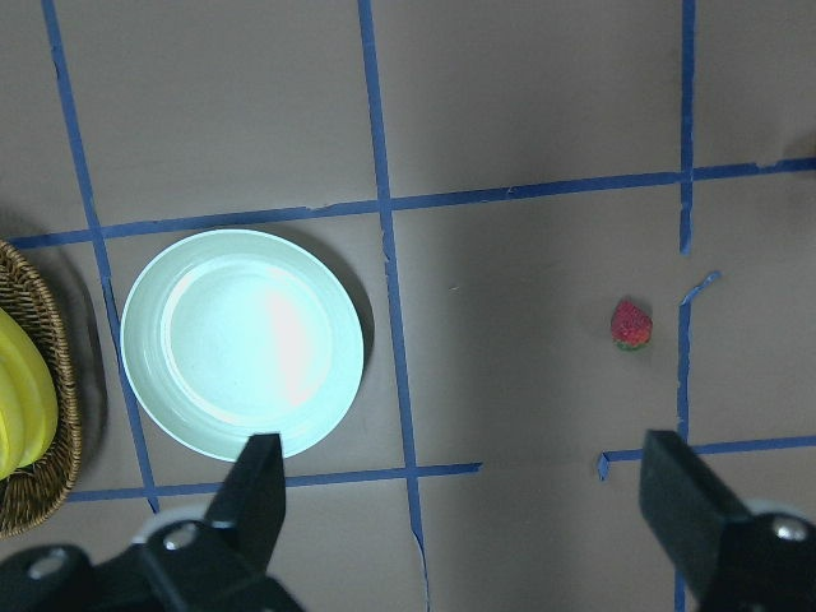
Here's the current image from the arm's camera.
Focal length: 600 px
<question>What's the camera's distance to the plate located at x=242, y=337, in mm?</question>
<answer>The camera is 497 millimeters from the plate located at x=242, y=337.</answer>
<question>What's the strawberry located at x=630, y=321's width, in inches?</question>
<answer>The strawberry located at x=630, y=321: about 1.2 inches.</answer>
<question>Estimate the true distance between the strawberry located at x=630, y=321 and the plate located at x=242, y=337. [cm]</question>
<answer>I get 31.5 centimeters.</answer>
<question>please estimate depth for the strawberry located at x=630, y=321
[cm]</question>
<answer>47.1 centimeters from the camera.</answer>
